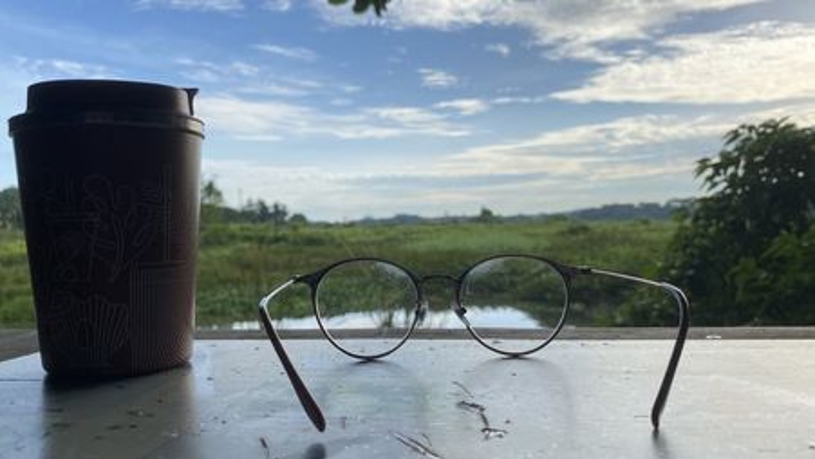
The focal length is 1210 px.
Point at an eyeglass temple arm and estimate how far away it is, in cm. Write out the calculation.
Pixel: (676, 344)
Edge pixels: (640, 277), (656, 429)
Size in the image = sqrt((656 - 640)**2 + (429 - 277)**2) = 153 px
Actual size ~ 4.8 cm
Depth = focal length * actual size / size in the image = 1210 * 4.8 / 153 = 38.0 cm
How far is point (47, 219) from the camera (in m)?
0.46
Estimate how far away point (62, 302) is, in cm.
46.1
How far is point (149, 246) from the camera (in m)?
0.46
